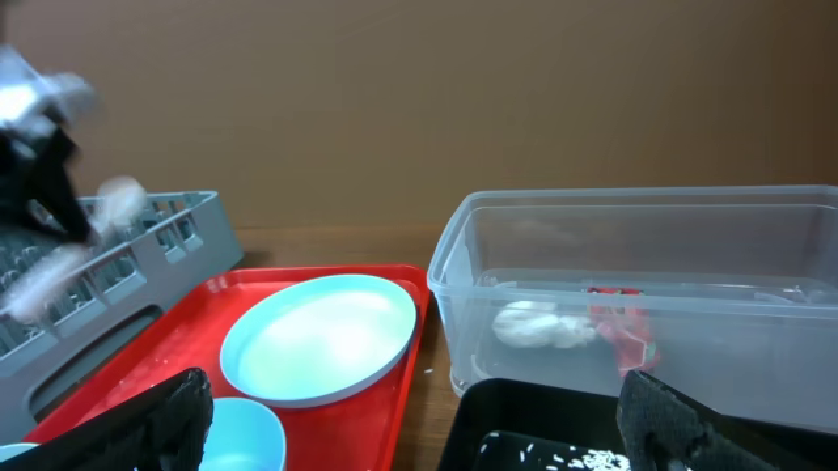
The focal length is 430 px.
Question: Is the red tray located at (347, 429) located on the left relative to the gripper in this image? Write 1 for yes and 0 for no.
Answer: 1

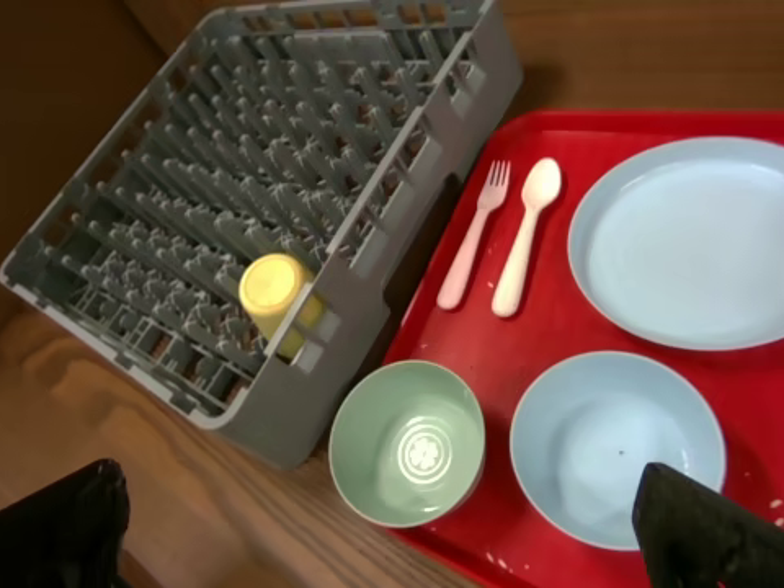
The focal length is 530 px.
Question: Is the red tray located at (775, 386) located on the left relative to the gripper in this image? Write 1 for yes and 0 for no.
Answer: 0

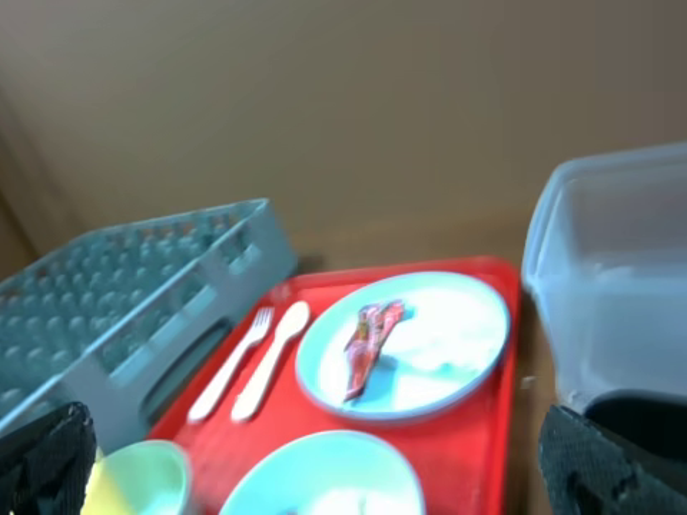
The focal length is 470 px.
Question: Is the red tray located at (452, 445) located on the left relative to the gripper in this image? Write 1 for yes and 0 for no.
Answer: 0

